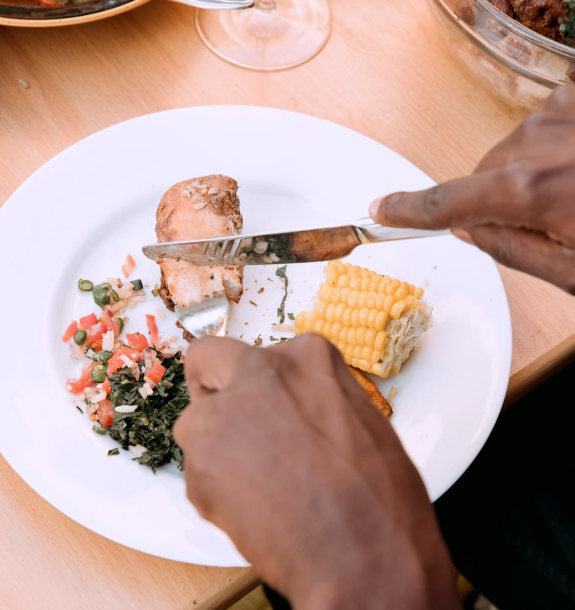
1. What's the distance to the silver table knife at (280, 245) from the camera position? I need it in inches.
I'd estimate 21.3 inches.
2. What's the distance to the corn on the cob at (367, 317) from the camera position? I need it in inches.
I'd estimate 21.4 inches.
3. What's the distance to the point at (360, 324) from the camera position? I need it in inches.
I'd estimate 21.6 inches.
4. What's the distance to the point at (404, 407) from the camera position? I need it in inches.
I'd estimate 21.5 inches.
